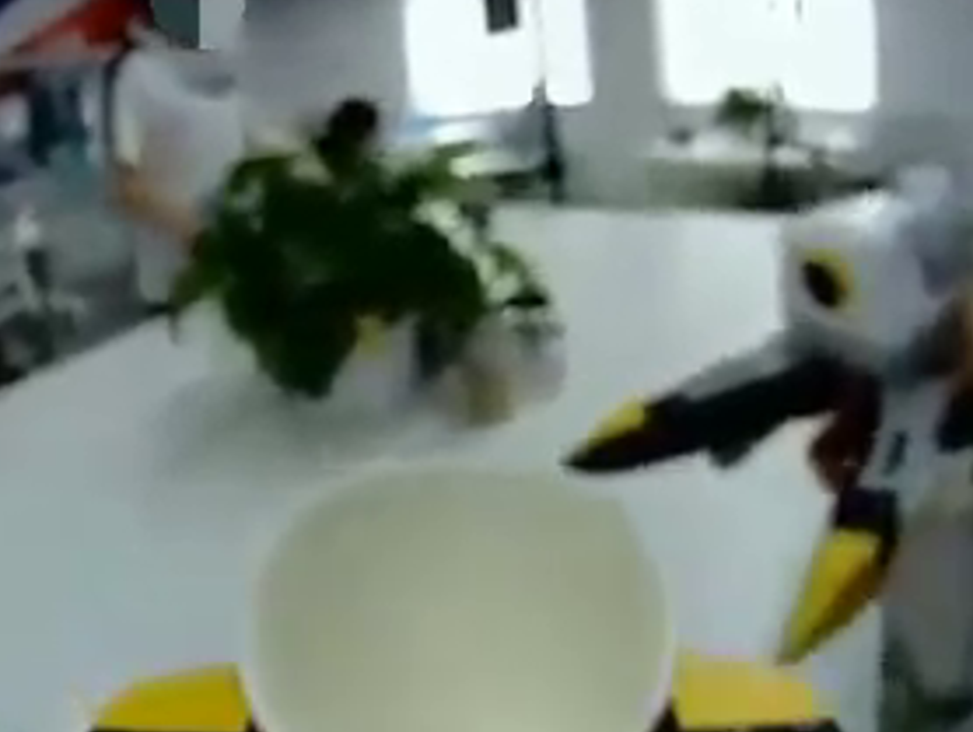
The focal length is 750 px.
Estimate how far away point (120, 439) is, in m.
0.843
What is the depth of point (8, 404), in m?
0.988
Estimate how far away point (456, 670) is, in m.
0.125
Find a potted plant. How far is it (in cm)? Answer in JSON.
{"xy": [320, 264], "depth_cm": 69.5}
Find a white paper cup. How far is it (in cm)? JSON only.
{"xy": [460, 649], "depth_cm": 12.5}
